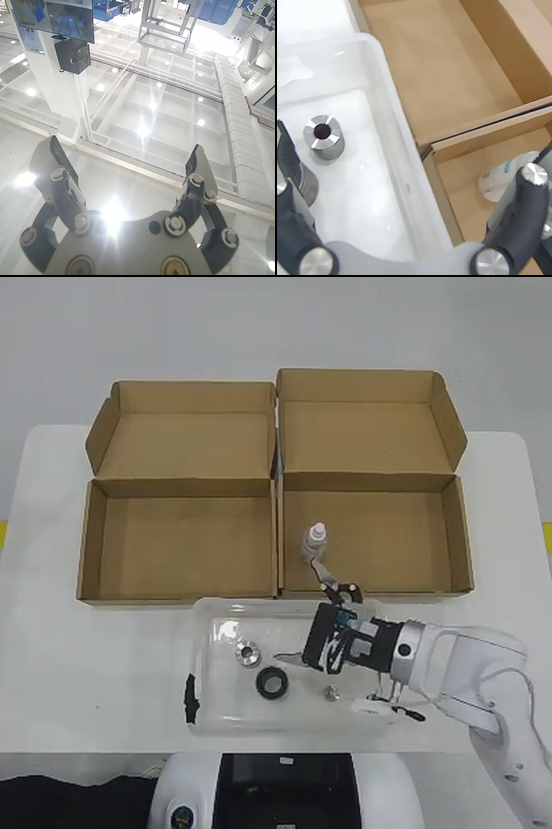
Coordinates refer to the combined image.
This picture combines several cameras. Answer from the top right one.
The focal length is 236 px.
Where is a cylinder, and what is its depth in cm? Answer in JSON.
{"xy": [323, 139], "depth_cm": 24.2}
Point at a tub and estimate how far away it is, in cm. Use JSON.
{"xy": [397, 111], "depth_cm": 21.7}
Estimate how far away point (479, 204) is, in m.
0.28
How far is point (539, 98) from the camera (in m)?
0.33
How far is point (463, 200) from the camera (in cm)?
28.3
